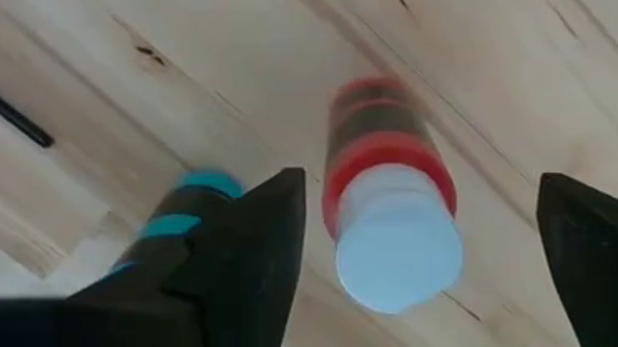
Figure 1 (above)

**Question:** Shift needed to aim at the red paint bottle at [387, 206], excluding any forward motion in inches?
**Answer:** 0.3 inches left; 0.1 inches down

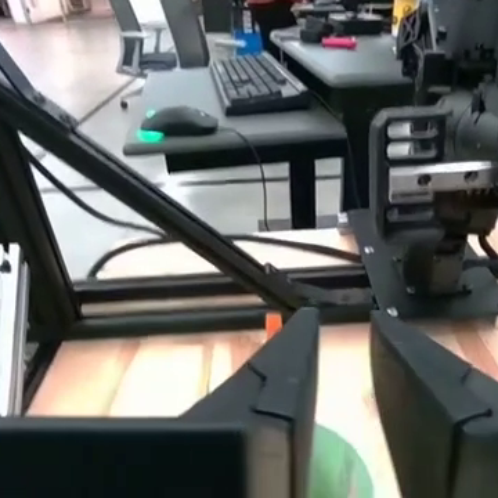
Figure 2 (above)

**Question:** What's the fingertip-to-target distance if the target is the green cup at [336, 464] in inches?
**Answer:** 4.8 inches

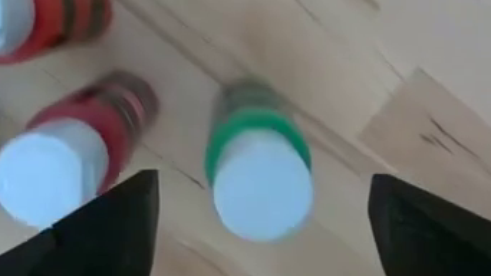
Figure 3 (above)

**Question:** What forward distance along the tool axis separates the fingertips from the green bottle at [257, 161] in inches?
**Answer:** 0.7 inches

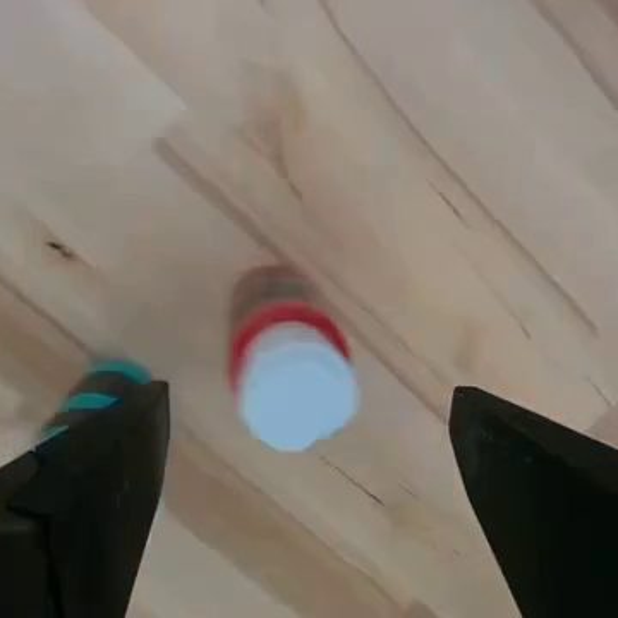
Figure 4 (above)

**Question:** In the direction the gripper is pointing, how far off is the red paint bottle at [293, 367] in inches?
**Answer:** 0.6 inches

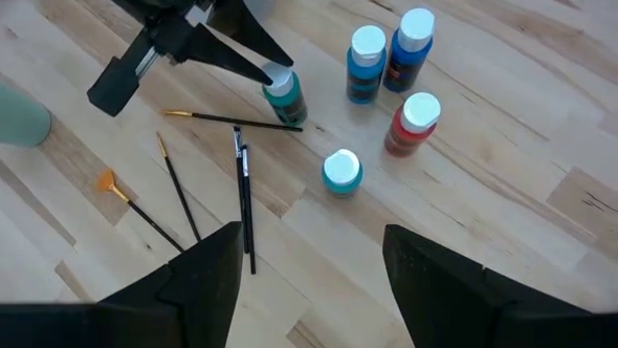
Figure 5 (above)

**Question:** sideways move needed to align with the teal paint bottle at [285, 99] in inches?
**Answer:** 0.4 inches left

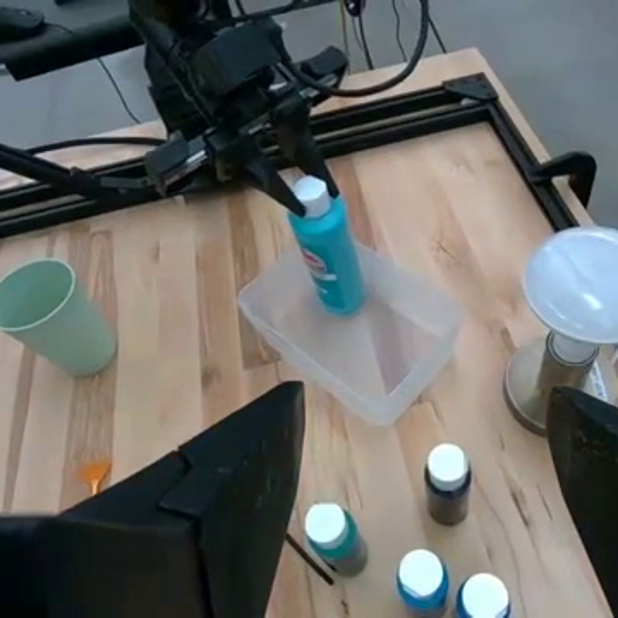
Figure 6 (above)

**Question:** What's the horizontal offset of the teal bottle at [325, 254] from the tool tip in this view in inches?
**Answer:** 2.2 inches left

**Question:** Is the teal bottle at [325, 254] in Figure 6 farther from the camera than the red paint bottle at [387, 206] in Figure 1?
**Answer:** Yes

